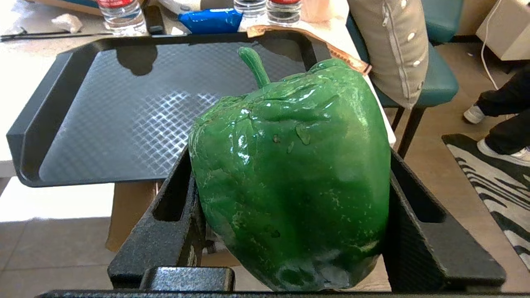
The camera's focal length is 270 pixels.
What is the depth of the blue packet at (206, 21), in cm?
48.1
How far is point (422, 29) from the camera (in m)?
0.645
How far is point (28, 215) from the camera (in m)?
1.188
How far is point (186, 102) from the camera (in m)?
0.399
